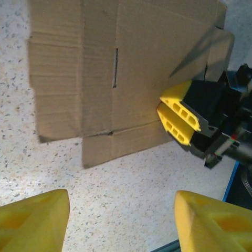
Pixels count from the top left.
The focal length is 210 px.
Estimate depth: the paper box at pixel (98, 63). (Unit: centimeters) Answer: It's 20.1cm away.
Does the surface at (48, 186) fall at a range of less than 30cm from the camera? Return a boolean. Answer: true
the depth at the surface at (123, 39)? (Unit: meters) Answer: 0.214m.
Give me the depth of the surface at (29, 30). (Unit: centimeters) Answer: Depth: 15.2cm.
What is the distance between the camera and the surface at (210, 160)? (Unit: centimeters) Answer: Somewhere near 26.3cm.
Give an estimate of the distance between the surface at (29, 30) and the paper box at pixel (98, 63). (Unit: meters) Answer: 0.069m
